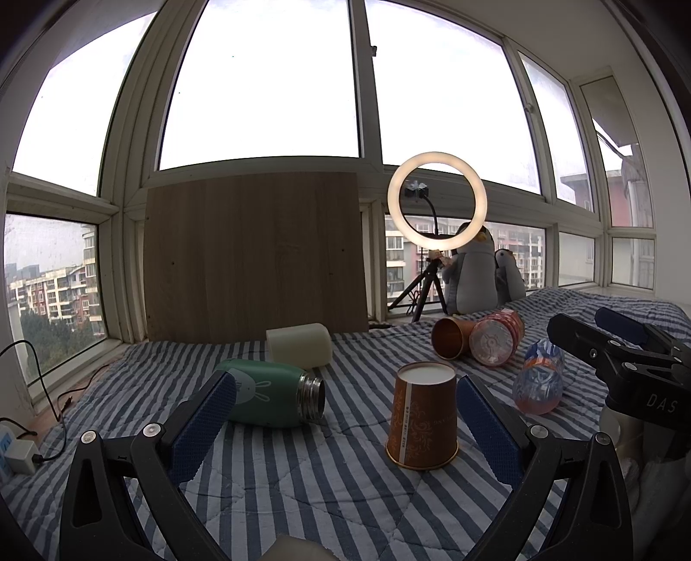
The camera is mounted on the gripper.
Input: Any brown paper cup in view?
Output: yes
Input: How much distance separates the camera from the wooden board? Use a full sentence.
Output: The wooden board has a depth from the camera of 57.6 cm.
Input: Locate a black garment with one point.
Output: This image doesn't seem to have a black garment in it.
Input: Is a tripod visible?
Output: yes
